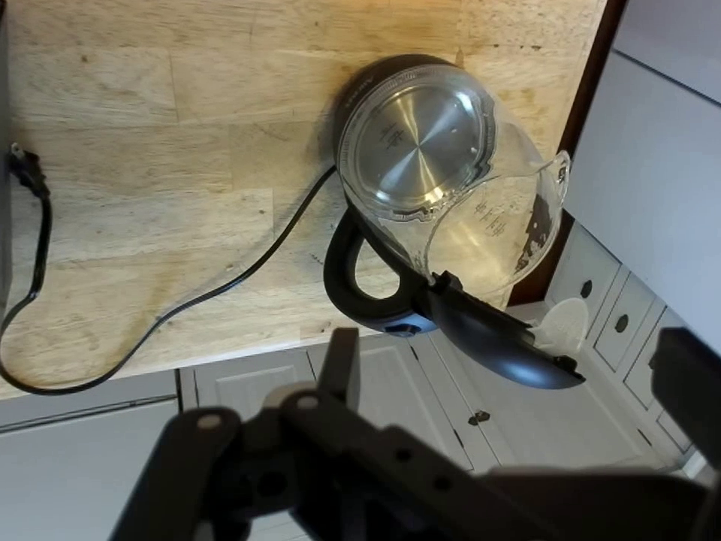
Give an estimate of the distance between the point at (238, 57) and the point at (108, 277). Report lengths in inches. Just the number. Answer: 9.7
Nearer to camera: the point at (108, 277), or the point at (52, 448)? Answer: point at (108, 277)
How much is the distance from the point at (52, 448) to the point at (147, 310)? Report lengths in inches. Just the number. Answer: 45.5
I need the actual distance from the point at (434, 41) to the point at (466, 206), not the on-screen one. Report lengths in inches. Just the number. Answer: 7.7
